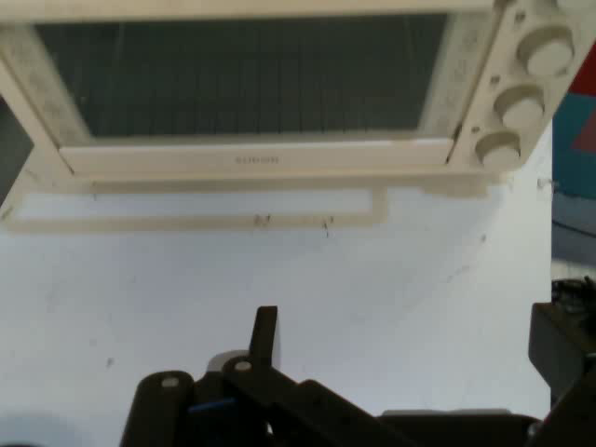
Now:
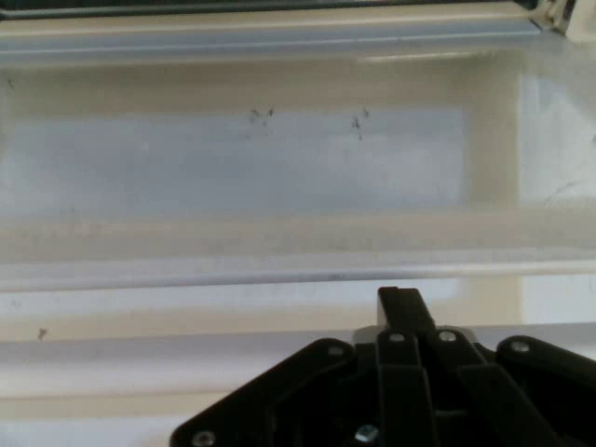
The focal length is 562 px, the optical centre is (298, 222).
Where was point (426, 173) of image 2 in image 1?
[372, 251]
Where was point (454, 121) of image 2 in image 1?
[391, 218]
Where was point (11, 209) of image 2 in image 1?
[91, 274]
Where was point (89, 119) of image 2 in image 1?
[146, 215]
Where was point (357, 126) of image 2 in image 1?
[326, 220]
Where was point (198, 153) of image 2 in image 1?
[219, 237]
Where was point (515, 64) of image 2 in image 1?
[431, 182]
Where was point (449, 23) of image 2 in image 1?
[381, 156]
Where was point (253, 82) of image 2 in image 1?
[257, 191]
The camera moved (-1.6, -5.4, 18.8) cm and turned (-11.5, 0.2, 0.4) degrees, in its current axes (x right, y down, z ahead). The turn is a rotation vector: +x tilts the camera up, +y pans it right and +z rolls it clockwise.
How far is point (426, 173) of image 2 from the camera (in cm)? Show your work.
Match in image 1: (372, 251)
Lens distortion: small
Corrected for the turn = (372, 251) rotated by (11.5, -0.2, -0.4) degrees = (371, 137)
Shift in x = 371 - 426 = -55 px
Pixels from centre = 371 - 298 = 73 px
Depth = (focal length * move right - pixels from centre * move ahead) / shift = (562 * (-1.6) - 73 * 18.8) / (-55) = (-899.2 - 1372.4) / (-55) = -2271.6 / (-55) = 41.3 cm
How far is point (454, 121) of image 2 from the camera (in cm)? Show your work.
Match in image 1: (391, 218)
Lens distortion: small
Corrected for the turn = (391, 218) rotated by (11.5, -0.2, -0.4) degrees = (391, 103)
Shift in x = 391 - 454 = -63 px
Pixels from centre = 391 - 298 = 93 px
Depth = (focal length * move right - pixels from centre * move ahead) / shift = (562 * (-1.6) - 93 * 18.8) / (-63) = (-899.2 - 1748.4) / (-63) = -2647.6 / (-63) = 42.0 cm
